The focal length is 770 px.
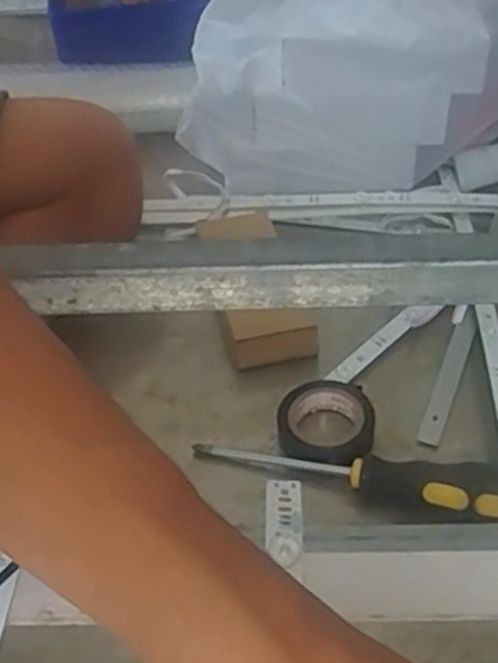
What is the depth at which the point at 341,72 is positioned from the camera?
0.62 metres

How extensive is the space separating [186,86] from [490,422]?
1.503ft

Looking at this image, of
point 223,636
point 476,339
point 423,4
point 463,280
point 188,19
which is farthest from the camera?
point 188,19

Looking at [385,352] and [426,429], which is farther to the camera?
[385,352]

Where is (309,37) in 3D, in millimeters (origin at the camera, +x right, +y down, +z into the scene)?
(48, -235, 616)

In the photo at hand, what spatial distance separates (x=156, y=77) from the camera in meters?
0.76

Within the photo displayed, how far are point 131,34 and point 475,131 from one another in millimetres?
361

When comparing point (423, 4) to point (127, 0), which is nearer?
point (423, 4)

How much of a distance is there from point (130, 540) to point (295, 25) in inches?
21.47

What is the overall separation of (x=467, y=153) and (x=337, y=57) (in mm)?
154

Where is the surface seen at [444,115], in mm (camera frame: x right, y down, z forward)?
(164, -181, 641)

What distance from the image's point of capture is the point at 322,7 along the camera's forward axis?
0.63 m

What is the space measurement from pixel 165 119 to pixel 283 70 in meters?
0.17

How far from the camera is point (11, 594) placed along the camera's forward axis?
288 millimetres

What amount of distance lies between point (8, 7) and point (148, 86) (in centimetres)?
44.6

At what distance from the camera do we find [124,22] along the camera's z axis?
31.44 inches

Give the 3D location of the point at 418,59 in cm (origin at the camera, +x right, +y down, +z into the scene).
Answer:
(13.4, -21.4, 60.5)

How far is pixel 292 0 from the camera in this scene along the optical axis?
65.7cm

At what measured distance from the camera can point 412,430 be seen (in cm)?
47.7

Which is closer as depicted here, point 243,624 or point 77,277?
point 243,624

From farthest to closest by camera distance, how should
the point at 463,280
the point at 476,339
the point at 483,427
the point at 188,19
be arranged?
the point at 188,19 > the point at 476,339 > the point at 483,427 > the point at 463,280

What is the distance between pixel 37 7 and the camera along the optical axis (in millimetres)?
1081

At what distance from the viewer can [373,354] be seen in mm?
524
